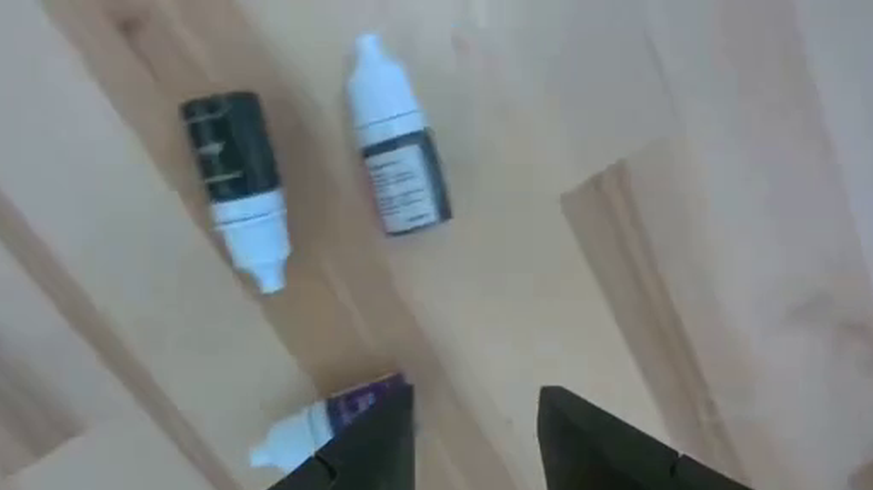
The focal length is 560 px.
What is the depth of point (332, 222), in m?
0.154
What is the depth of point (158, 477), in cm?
16.6
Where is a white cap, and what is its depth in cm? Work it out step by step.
Pixel: (380, 87)
Opposite edges: (350, 98), (407, 76)
Size in pixels = sqrt((407 - 350)^2 + (98 - 76)^2) = 61 px
Physical size: about 1.5 cm
Distance = focal length * physical size / size in pixels = 560 * 1.5 / 61 = 13.8 cm
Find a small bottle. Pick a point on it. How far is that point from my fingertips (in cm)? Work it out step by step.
Where the fingertips would meet: at (479, 406), depth: about 10.9 cm
Small bottle: at (392, 122), depth: about 13.3 cm
Forward = object depth - fingertip depth = 13.3 - 10.9 = 2.4 cm
Right of the fingertips: about -1.9 cm
Down from the fingertips: about -6.4 cm
Distance = sqrt(forward^2 + right^2 + down^2) = sqrt(2.4^2 + (-1.9)^2 + (-6.4)^2) = 7.1 cm
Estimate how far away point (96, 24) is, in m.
0.131
